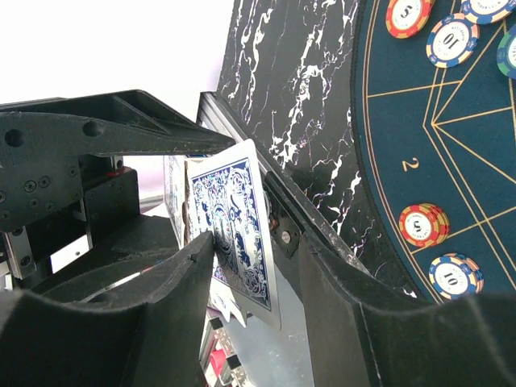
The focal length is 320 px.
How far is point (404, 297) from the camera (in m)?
0.07
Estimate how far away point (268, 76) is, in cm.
48.6
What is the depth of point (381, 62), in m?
0.31
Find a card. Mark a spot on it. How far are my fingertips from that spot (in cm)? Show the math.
Where the fingertips would meet: at (255, 238), depth ≈ 14.9 cm
Card: at (226, 191), depth ≈ 12.7 cm
Ahead = object depth - fingertip depth = 12.7 - 14.9 = -2.2 cm
Right of the fingertips ≈ -1.1 cm
Down from the fingertips ≈ -2.2 cm
Straight-line distance = √(ahead² + right² + down²) = √((-2.2)² + (-1.1)² + (-2.2)²) = 3.3 cm
